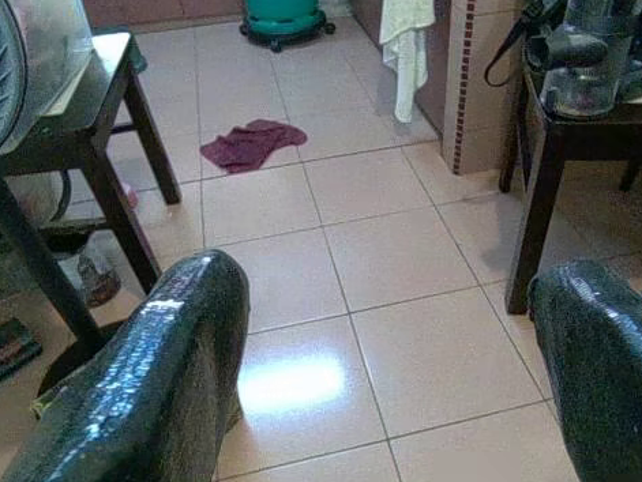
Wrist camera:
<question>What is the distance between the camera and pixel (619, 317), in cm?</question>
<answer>~7 cm</answer>
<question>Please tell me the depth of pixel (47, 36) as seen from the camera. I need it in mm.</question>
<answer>~875 mm</answer>
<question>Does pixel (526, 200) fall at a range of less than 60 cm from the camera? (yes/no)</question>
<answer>no</answer>
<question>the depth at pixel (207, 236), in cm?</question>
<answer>~123 cm</answer>
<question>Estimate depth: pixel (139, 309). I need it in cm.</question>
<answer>~8 cm</answer>
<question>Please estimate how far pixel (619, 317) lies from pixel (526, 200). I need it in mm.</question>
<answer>~858 mm</answer>
